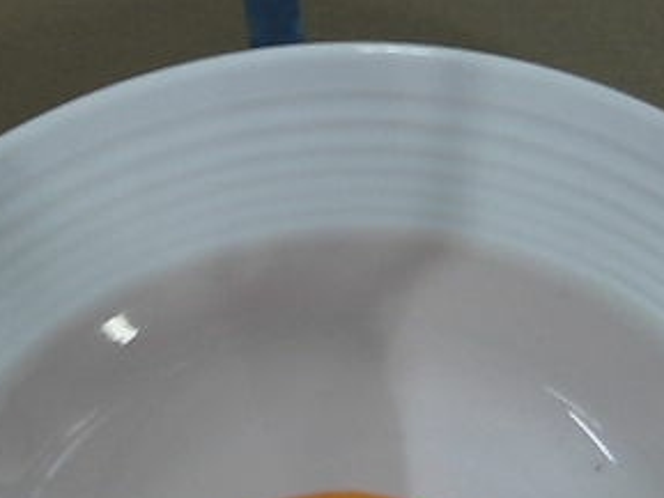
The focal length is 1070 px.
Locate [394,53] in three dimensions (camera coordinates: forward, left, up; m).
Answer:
(0.160, -0.009, 0.030)

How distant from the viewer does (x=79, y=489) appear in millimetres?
180

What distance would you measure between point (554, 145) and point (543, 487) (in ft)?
0.204

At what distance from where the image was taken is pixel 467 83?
0.162 metres

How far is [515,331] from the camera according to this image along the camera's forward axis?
0.181m

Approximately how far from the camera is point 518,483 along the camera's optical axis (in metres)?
0.190

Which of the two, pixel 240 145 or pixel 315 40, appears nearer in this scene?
pixel 240 145

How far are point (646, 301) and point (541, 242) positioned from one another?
19mm

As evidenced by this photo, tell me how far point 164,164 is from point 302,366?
44 mm

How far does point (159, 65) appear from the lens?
188mm

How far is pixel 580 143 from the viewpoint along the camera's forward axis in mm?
166

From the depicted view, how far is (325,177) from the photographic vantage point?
6.56 inches

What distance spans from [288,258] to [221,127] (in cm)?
2.5

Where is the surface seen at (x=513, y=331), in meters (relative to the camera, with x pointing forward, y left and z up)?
(0.181, -0.030, -0.014)

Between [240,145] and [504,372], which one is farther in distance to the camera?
[504,372]

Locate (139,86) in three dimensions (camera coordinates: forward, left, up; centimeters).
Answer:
(15.7, 2.9, 2.4)

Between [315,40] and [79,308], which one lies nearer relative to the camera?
[79,308]

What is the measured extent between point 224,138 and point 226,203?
0.010 m

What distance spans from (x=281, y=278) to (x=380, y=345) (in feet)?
0.071

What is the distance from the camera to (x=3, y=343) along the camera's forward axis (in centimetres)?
16.4

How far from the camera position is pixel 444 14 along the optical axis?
0.632 feet
